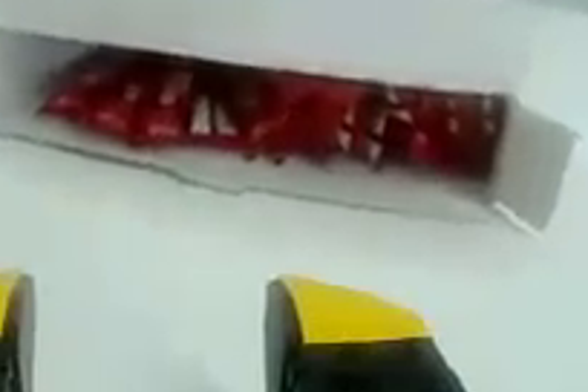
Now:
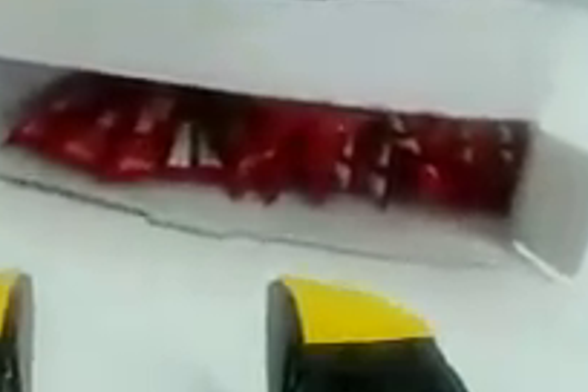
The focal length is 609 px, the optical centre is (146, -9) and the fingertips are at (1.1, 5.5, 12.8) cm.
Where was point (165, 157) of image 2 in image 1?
[187, 125]
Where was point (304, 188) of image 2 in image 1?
[309, 152]
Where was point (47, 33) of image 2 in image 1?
[76, 12]
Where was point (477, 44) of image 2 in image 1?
[470, 31]
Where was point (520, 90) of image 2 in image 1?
[499, 66]
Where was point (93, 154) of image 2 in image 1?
[123, 122]
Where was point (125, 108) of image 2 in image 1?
[148, 81]
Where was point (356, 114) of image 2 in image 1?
[355, 86]
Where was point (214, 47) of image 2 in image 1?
[229, 26]
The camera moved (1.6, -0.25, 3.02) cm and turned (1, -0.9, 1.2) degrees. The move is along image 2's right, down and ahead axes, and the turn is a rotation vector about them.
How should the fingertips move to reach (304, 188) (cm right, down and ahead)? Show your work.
Match in image 1: (309, 152)
Lens distortion: too large to triangulate
Estimated depth ≈ 22.5 cm
Right of the camera ≈ 6.2 cm
Down from the camera ≈ 7.8 cm
Offset = (right, down, depth) - fingertips = (6.2, 7.8, 22.5) - (1.1, 5.5, 12.8) = (5.1, 2.3, 9.7) cm
Would the fingertips close on that exact spot? no
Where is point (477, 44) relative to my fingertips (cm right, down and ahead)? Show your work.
Match in image 1: (470, 31)
Lens distortion: too large to triangulate
Estimated depth ≈ 17.9 cm
Right of the camera ≈ 10.9 cm
Down from the camera ≈ 1.7 cm
Offset = (right, down, depth) - fingertips = (10.9, 1.7, 17.9) - (1.1, 5.5, 12.8) = (9.8, -3.8, 5.1) cm
Would the fingertips close on that exact spot? no
